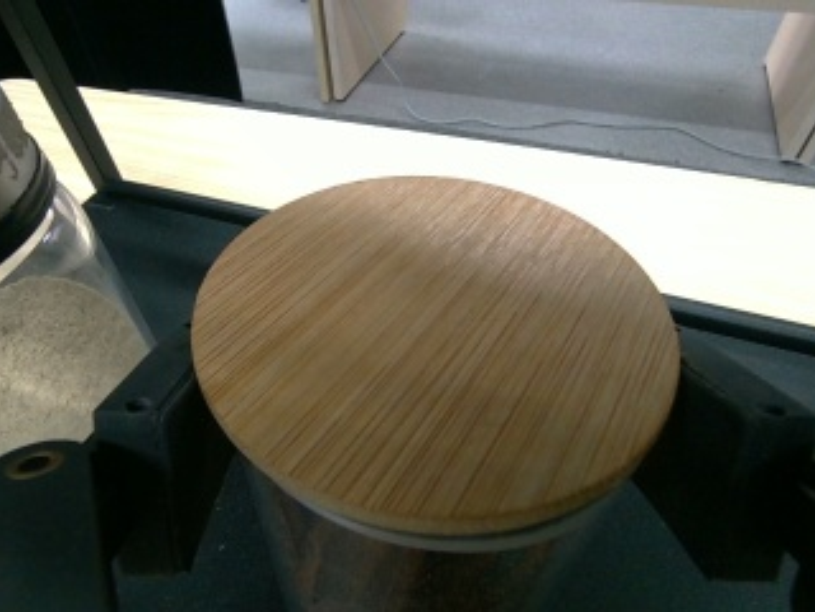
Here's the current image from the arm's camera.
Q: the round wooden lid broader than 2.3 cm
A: Yep
